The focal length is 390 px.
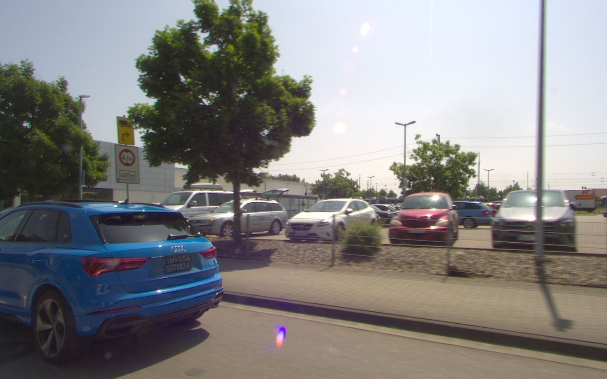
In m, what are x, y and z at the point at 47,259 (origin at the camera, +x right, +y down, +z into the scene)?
(-2.59, 0.69, 3.93)

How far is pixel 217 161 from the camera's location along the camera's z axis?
35.0 ft

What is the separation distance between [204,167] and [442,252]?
7207mm

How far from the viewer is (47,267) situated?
3909mm

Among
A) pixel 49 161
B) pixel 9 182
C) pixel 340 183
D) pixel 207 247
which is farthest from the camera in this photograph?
pixel 340 183

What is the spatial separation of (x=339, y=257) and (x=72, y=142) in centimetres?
1746

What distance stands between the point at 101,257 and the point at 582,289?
274 inches

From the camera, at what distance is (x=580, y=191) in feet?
193

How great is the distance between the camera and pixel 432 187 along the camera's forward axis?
30.6 meters

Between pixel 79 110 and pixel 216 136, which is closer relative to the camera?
pixel 216 136

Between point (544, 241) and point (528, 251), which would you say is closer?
point (544, 241)

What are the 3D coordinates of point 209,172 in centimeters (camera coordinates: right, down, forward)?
(-269, -48, 1124)

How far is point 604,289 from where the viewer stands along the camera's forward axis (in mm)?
6132

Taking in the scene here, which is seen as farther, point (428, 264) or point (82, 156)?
point (82, 156)

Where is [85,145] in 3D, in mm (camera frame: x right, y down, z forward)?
(-9851, -1914, 17749)

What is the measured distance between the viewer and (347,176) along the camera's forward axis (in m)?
55.7

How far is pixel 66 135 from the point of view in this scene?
1783 centimetres

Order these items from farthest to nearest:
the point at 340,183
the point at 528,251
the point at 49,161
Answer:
the point at 340,183 > the point at 49,161 > the point at 528,251

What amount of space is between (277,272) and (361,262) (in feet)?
6.67

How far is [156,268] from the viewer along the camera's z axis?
3.38 m

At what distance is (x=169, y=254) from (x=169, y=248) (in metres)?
0.08

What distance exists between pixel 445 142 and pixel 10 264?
99.0ft

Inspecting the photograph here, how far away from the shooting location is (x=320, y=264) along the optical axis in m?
9.15
